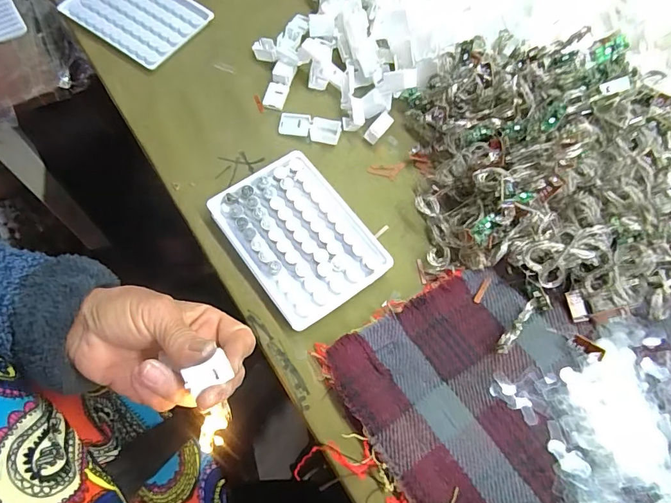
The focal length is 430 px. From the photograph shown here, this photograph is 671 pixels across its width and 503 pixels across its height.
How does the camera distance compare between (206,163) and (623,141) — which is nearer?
(623,141)

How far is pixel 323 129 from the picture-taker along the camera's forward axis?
389 mm

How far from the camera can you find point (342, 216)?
1.132ft

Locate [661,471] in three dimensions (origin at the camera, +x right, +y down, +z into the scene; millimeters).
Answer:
(209, 144, 291)

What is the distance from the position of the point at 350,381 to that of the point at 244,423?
78.1cm

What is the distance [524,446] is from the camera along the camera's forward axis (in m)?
0.293

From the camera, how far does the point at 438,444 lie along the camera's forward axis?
0.941 feet

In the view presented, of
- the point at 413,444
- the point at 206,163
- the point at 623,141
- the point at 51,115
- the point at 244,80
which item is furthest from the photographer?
the point at 51,115

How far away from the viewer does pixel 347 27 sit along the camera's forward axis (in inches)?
16.14

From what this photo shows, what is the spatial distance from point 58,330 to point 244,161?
0.667 ft

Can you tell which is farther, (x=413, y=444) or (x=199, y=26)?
(x=199, y=26)

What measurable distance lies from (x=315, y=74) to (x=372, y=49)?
5.7 centimetres

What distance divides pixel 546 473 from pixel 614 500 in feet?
0.131

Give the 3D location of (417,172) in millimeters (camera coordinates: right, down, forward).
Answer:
(71, -70, 393)

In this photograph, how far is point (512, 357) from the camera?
0.315 m

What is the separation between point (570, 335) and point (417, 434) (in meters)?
0.134

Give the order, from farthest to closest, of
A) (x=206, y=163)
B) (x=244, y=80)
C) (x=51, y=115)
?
(x=51, y=115)
(x=244, y=80)
(x=206, y=163)

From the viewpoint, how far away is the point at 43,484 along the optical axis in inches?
8.66

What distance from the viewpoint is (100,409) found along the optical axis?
0.331 meters

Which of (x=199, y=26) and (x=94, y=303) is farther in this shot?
(x=199, y=26)

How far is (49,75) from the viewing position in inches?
17.28

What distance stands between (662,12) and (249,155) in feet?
1.251

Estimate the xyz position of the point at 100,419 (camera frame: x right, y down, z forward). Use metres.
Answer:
(-0.190, 0.136, 0.321)
